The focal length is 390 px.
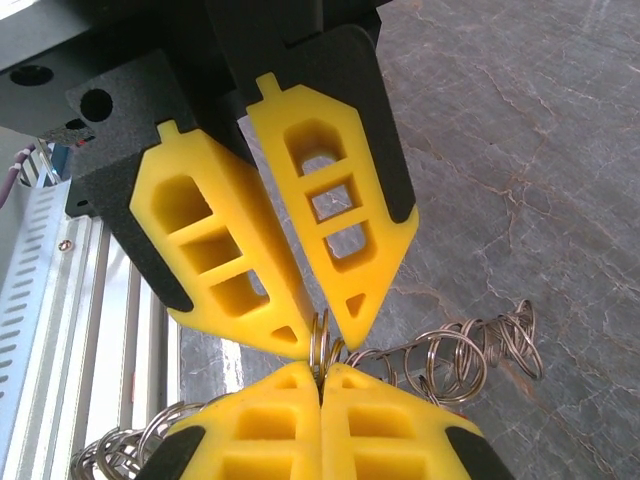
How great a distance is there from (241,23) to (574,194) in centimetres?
26.5

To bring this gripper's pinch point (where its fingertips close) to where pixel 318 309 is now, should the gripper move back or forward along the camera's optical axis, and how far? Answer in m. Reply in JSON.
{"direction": "forward", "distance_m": 0.155}

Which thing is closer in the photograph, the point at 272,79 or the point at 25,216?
the point at 272,79

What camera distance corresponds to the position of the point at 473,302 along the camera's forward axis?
0.770ft

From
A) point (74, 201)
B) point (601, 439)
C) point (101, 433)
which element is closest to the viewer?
point (601, 439)

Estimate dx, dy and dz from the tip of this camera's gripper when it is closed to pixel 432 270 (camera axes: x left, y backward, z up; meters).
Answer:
(-0.069, -0.158, 0.014)

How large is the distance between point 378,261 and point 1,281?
0.36m

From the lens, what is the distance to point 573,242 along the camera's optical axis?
243 millimetres

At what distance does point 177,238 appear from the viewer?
81 mm

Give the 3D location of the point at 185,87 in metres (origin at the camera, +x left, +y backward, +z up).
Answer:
(0.028, -0.079, 0.030)

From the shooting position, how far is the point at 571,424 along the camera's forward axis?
19.2 cm

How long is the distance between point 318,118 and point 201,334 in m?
0.22

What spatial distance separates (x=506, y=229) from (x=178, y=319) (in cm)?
22.8

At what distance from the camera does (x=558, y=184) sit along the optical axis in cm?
26.8

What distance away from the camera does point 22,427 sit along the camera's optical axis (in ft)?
0.80

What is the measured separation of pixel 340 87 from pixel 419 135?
0.26m

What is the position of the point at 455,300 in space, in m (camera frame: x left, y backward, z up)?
(-0.080, -0.237, -0.039)

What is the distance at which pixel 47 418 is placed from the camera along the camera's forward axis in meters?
0.24

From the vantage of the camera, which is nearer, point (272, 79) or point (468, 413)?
point (272, 79)

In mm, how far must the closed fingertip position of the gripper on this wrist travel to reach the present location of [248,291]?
30

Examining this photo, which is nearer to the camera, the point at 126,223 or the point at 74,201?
the point at 126,223

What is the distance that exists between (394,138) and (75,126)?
7.7 cm

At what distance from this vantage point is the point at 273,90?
0.07m

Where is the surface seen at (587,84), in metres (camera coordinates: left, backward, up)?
(-0.214, -0.314, 0.124)

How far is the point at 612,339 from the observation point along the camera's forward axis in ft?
0.69

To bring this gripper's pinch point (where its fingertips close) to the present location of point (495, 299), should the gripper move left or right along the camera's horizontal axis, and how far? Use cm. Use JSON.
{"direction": "right", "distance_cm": 10.2}

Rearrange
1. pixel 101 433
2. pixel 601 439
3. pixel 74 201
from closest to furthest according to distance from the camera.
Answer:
pixel 601 439 → pixel 101 433 → pixel 74 201
